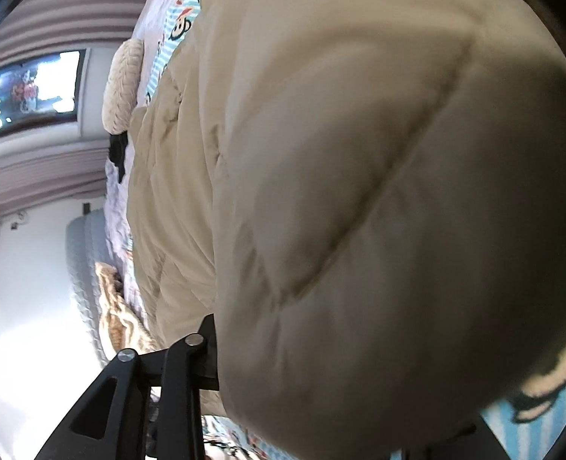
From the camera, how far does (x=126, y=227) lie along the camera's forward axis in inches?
41.11

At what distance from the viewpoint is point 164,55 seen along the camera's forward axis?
11.70 inches

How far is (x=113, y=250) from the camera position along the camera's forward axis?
1154mm

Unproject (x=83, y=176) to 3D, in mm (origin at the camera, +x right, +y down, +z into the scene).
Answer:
(-1874, -534, 1531)

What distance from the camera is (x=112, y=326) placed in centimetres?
84.8

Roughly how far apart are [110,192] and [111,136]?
563 mm

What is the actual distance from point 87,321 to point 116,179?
3.102ft

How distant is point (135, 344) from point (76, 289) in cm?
81.7

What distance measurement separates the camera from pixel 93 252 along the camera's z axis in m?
1.241

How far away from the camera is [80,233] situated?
131.1 centimetres

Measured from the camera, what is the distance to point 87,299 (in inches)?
41.75

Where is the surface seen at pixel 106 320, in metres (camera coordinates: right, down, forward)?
(-0.910, 0.461, 0.870)

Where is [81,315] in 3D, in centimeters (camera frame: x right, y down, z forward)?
(-130.6, 54.4, 99.3)

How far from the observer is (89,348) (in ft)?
2.933

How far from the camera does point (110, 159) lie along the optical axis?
810 millimetres
